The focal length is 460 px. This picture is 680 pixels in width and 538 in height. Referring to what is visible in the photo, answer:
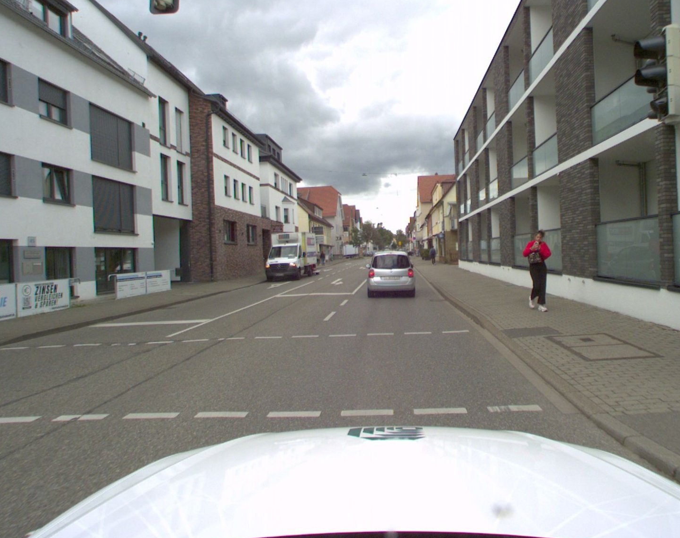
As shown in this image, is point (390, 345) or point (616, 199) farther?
point (616, 199)

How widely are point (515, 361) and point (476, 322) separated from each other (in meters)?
3.42

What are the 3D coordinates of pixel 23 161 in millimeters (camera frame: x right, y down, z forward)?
(-9785, -3343, 15167)

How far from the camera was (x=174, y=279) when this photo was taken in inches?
1054

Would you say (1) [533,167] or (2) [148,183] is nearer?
(1) [533,167]

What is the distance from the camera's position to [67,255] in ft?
57.1

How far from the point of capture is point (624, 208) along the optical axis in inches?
416

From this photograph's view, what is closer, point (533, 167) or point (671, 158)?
point (671, 158)

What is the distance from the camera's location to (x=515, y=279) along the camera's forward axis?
1688 centimetres

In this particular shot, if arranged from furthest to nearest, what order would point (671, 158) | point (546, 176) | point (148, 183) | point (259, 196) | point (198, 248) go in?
point (259, 196), point (198, 248), point (148, 183), point (546, 176), point (671, 158)

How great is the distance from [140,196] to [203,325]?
42.4 ft

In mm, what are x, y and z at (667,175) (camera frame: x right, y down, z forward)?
(5335, -1493, 6966)

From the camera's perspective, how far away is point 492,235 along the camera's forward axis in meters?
21.8

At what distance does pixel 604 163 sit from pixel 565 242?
2135 millimetres

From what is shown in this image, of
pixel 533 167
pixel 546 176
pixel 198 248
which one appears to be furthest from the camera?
pixel 198 248

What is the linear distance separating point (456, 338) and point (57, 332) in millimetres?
9218

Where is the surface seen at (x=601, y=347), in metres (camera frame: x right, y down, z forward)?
(3.52, 1.05, 5.91)

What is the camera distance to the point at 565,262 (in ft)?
37.9

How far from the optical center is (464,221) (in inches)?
1260

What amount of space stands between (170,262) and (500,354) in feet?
76.4

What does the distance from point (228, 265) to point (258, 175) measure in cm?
986

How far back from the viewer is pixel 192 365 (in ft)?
22.1

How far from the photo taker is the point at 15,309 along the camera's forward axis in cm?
1324
